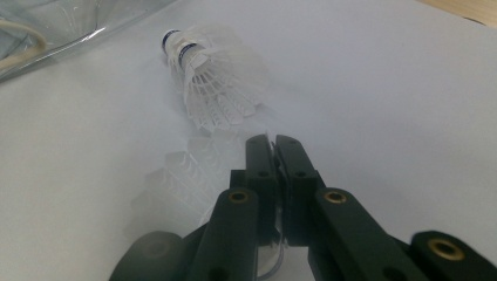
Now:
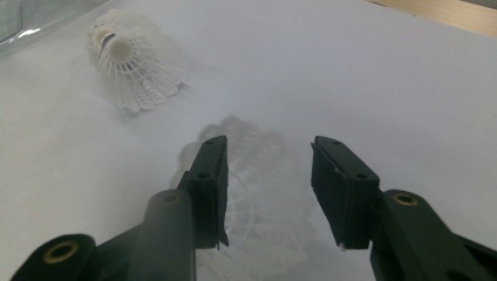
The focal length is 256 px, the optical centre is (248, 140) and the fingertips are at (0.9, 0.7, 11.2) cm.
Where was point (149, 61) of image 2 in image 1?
[225, 75]
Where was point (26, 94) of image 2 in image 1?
[97, 98]
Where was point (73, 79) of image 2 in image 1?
[144, 86]
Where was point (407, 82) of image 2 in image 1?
out of view
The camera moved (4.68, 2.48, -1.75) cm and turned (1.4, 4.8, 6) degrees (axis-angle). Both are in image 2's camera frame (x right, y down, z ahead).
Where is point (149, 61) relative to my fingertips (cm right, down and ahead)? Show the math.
In image 1: (225, 75)
Lens distortion: small
With the camera's turn undone = (225, 75) rotated by (-1.4, -4.8, -6) degrees = (197, 85)
Parallax in x = 197 − 149 = 48 px
Pixels from centre = 197 − 248 = -51 px
Depth = (focal length × move right − pixels from centre × move ahead) / parallax = (256 × 4.68 − (-51) × (-1.75)) / 48 = (1198.08 − 89.25) / 48 = 1108.83 / 48 = 23.1 cm
Right of the camera = (x − centre x) × depth / focal length = (149 − 248) × 23.1 / 256 = -8.9 cm
Down from the camera = (y − centre y) × depth / focal length = (61 − 140) × 23.1 / 256 = -7.1 cm
Offset = (right, down, depth) − fingertips = (-8.9, -7.1, 23.1) − (0.9, 0.7, 11.2) = (-9.8, -7.8, 11.9) cm
Would closing now pinch that exact spot? no
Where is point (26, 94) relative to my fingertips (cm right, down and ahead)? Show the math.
In image 1: (97, 98)
Lens distortion: small
With the camera's turn undone = (97, 98) rotated by (-1.4, -4.8, -6) degrees = (64, 120)
Parallax in x = 64 − 26 = 38 px
Pixels from centre = 64 − 248 = -184 px
Depth = (focal length × move right − pixels from centre × move ahead) / parallax = (256 × 4.68 − (-184) × (-1.75)) / 38 = (1198.08 − 322) / 38 = 876.08 / 38 = 23.1 cm
Right of the camera ≈ -20.3 cm
Down from the camera ≈ -4.2 cm
Offset = (right, down, depth) − fingertips = (-20.3, -4.2, 23.1) − (0.9, 0.7, 11.2) = (-21.2, -4.9, 11.9) cm
Would closing now pinch that exact spot? no
